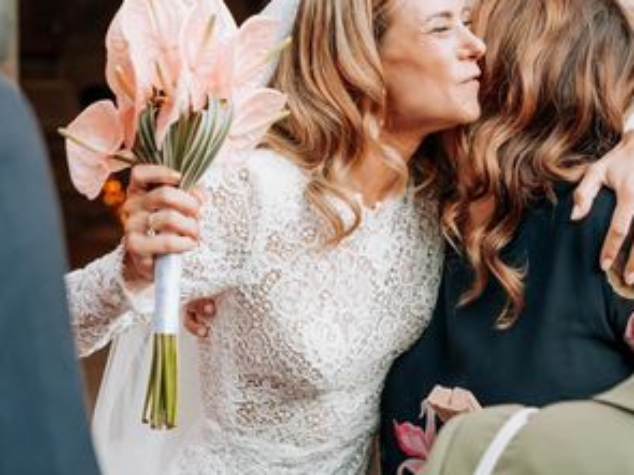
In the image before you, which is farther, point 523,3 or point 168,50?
point 523,3

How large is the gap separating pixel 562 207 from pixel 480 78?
0.91ft

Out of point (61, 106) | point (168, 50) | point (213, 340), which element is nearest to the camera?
point (168, 50)

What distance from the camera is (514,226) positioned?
2.38 metres

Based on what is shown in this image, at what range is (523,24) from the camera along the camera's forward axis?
248 centimetres

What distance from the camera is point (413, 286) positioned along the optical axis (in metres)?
2.46

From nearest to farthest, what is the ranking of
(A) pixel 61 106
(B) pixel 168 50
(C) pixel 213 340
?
1. (B) pixel 168 50
2. (C) pixel 213 340
3. (A) pixel 61 106

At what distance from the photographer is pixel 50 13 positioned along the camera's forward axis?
1776 centimetres

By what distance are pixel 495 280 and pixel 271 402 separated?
416 millimetres

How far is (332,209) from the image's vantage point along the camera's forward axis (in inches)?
94.5

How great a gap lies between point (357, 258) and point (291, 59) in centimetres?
38

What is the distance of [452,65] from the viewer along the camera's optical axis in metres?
2.42

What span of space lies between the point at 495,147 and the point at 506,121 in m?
0.05

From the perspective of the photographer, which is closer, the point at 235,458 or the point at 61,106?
the point at 235,458

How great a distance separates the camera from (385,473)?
2.48 meters

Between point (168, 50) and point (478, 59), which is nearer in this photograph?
point (168, 50)

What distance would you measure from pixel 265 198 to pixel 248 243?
85 millimetres

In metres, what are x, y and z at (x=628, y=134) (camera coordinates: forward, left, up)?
(2.50, -0.52, 0.17)

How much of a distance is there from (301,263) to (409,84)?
35 cm

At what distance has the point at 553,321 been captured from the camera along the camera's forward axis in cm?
230

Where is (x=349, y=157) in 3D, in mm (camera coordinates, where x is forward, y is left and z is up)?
(2468, -54, 134)

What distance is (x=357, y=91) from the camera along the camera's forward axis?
2454 mm

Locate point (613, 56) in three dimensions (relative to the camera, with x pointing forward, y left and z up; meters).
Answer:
(2.49, -0.50, 0.30)
